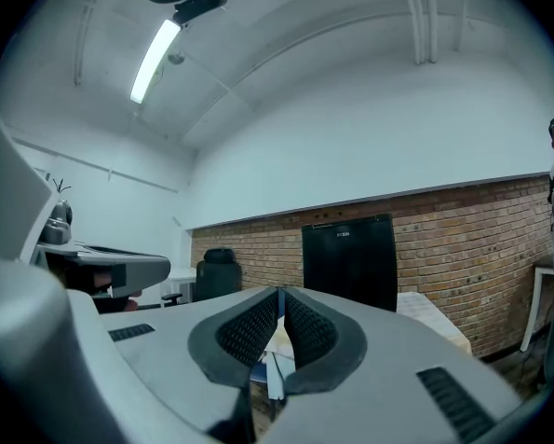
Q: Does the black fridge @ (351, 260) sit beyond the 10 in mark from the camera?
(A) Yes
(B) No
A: (A) Yes
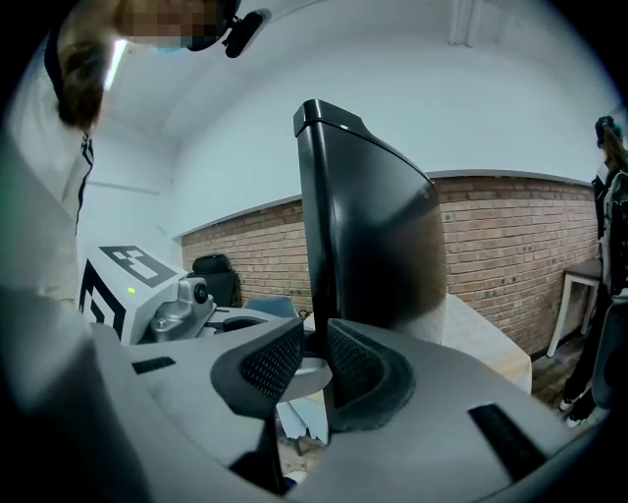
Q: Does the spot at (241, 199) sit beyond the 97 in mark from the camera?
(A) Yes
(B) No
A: (B) No
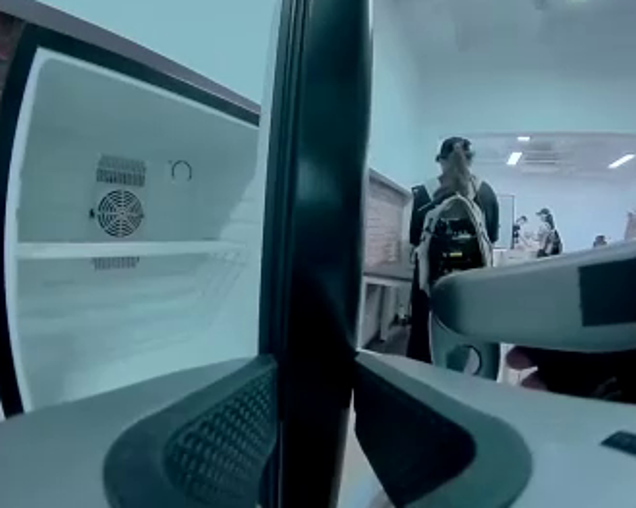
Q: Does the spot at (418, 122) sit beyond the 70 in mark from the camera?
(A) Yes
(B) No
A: (A) Yes
